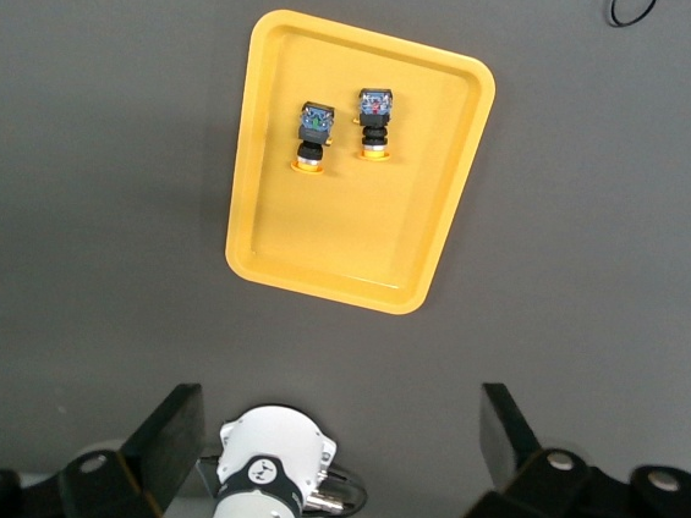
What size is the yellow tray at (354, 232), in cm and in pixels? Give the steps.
Actual size ≈ 33.4 cm
Edges: (315, 295), (380, 34)
Size in pixels = sqrt((380 - 315)^2 + (295 - 34)^2) = 269 px
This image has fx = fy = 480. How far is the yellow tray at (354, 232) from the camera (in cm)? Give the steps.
Distance from the camera = focal length * actual size / size in pixels = 480 * 33.4 / 269 = 59.6 cm
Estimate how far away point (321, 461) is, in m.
0.738
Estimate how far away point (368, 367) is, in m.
0.712
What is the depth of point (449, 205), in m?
0.568
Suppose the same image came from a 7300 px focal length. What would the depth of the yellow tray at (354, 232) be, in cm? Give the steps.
Distance from the camera = focal length * actual size / size in pixels = 7300 * 33.4 / 269 = 906.4 cm
